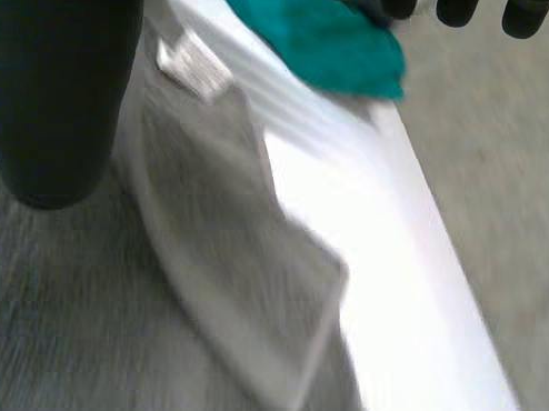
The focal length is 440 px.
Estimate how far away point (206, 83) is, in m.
0.332
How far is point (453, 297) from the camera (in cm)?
57.0
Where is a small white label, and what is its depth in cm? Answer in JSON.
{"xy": [192, 64], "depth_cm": 32.7}
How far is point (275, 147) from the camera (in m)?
0.372
